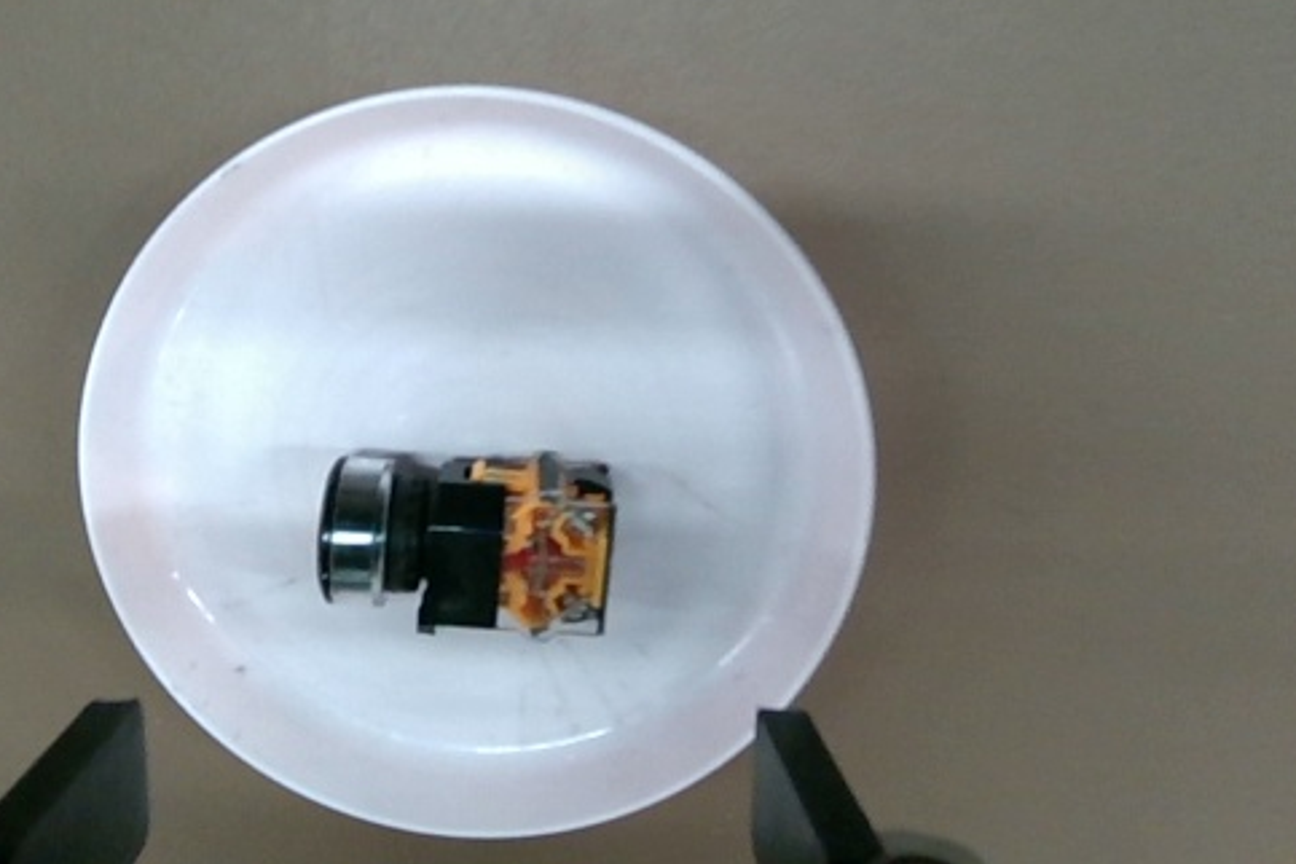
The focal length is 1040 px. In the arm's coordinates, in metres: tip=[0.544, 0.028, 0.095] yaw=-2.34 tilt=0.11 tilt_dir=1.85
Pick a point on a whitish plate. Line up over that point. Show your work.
Whitish plate: at (446, 272)
Going straight down, the gripper lands at: (493, 554)
Gap right in the image ≈ -0.012 m
Gap up in the image ≈ 0.060 m
Image right, in the arm's axes = (cos(yaw), sin(yaw)) = (cos(-2.34), sin(-2.34)) = (-0.696, -0.718)
Image up, in the arm's axes = (-sin(yaw), cos(yaw)) = (0.718, -0.696)
Move = gap right * image right + gap up * image up = -0.012 * (-0.696, -0.718) + 0.060 * (0.718, -0.696) = (0.051, -0.033) m
New position = tip + move = (0.544, 0.028) + (0.051, -0.033) = (0.595, -0.005) m
Distance to move = sqrt(0.051^2 + (-0.033)^2) = 0.061 m
Already lined up (within 0.02 m)? 0.061 >= 0.02, so no
